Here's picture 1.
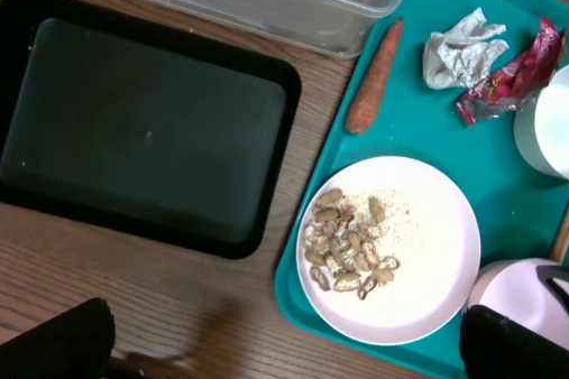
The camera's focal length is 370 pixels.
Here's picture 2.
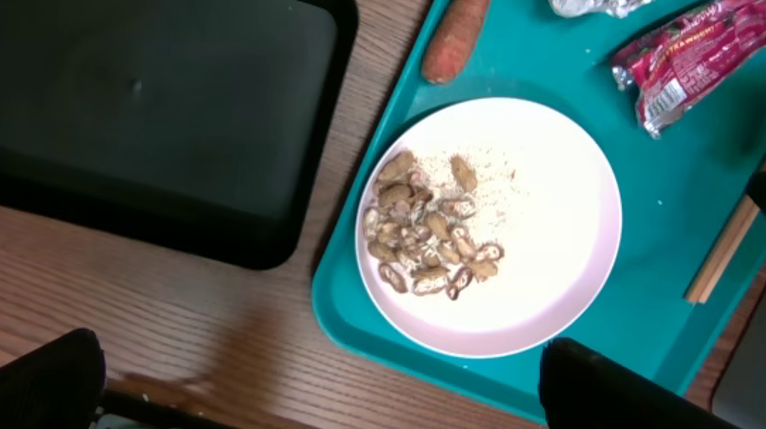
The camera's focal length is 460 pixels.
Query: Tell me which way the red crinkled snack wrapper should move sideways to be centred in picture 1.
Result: left
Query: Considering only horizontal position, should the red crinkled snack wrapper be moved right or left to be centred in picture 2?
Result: left
